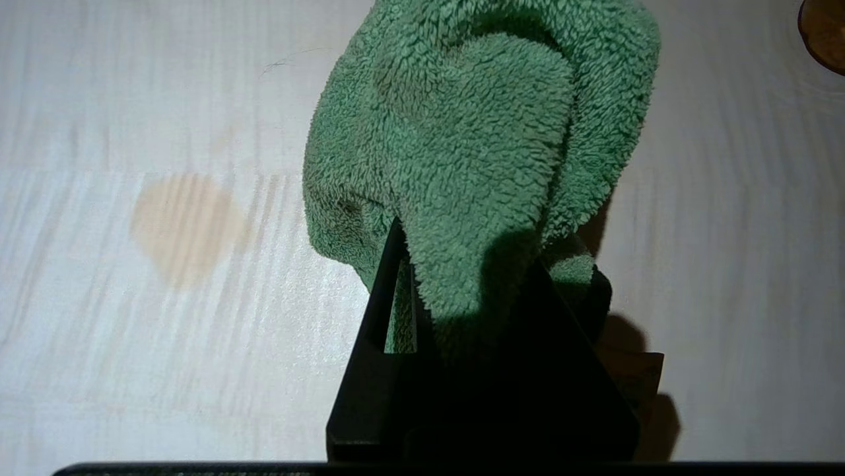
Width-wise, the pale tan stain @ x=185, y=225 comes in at 2.4 in.
